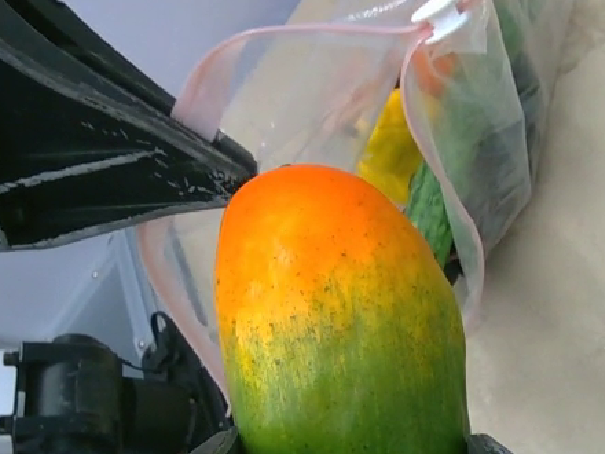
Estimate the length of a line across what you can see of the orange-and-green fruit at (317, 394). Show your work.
Actual size: about 5.6 cm
Opposite edges: (230, 400), (464, 386)
Size in the image = sqrt((464 - 230)^2 + (400 - 386)^2) = 234 px
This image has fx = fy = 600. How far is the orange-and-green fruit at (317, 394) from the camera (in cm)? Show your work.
Distance = focal length * actual size / size in the image = 600 * 5.6 / 234 = 14.4 cm
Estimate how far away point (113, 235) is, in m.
0.70
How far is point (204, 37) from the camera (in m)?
0.58
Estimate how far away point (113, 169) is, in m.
0.19
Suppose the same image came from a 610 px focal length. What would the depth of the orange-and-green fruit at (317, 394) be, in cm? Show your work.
Distance = focal length * actual size / size in the image = 610 * 5.6 / 234 = 14.6 cm
